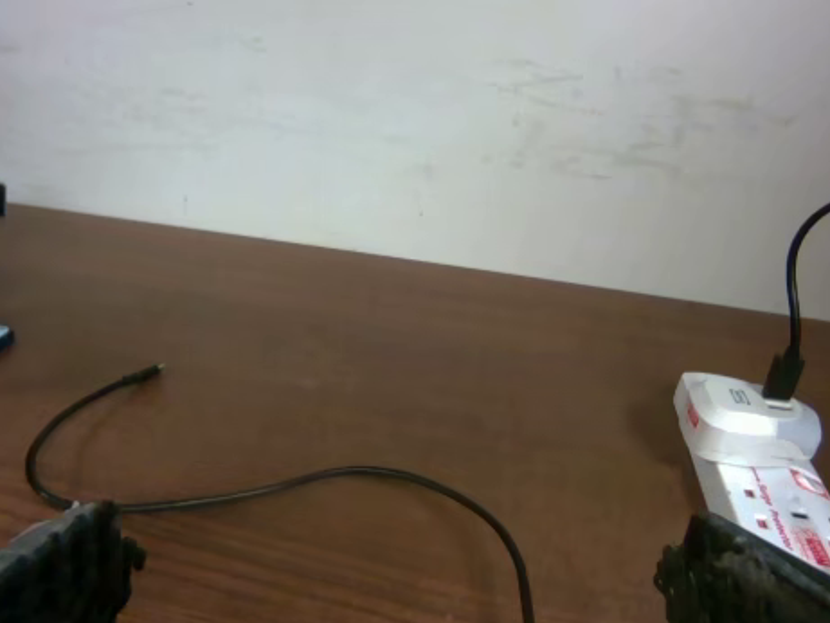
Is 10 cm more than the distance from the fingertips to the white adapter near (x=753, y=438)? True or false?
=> False
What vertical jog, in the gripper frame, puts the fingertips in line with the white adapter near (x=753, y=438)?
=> Down: 12.7 cm
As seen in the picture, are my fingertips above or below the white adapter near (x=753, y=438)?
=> Below
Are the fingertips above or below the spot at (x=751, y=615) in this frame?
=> Above
